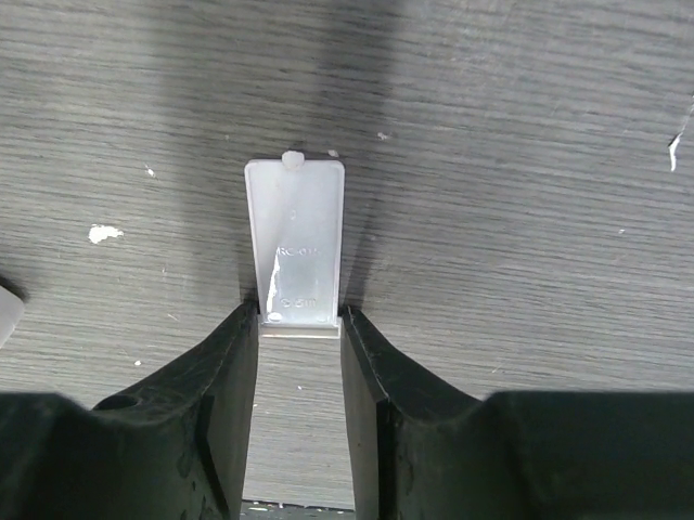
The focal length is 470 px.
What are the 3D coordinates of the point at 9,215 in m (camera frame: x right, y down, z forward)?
(-0.092, -0.012, 0.119)

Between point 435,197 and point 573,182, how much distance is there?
3.3 cm

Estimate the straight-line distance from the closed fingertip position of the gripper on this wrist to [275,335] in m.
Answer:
0.012

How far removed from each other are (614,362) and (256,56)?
0.510ft

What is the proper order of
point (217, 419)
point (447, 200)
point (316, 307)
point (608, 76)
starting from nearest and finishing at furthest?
point (217, 419)
point (608, 76)
point (447, 200)
point (316, 307)

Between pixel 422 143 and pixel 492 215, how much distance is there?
29mm

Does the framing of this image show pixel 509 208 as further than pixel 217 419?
Yes

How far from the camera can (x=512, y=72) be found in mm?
98

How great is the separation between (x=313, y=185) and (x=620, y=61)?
6.9 centimetres

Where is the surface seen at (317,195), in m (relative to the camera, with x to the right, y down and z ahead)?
(-0.008, -0.016, 0.117)

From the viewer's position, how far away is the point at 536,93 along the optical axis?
0.102 meters

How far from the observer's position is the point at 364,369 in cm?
9.3

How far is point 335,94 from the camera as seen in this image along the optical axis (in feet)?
0.328

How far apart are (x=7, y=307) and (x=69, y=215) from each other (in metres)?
0.041

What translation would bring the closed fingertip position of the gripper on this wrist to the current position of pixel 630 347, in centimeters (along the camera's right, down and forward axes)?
(11.0, 1.2, 1.5)

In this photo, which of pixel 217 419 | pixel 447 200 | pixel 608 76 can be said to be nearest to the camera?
pixel 217 419

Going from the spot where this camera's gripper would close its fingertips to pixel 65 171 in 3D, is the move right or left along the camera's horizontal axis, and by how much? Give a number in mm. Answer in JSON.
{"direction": "left", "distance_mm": 54}

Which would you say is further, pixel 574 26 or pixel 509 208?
pixel 509 208

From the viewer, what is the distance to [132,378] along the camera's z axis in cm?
17.4

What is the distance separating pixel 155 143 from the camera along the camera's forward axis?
0.106 meters

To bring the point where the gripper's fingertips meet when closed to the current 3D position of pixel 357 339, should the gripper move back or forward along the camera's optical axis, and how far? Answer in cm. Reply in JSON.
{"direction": "back", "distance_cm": 3.7}

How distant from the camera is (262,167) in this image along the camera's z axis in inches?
4.39

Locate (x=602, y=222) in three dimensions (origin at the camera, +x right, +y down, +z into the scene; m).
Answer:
(0.066, -0.010, 0.126)

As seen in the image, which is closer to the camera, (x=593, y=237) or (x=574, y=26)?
(x=574, y=26)

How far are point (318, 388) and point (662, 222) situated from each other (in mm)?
122

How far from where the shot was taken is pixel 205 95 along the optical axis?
99mm

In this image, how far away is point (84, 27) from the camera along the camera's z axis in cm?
8.8
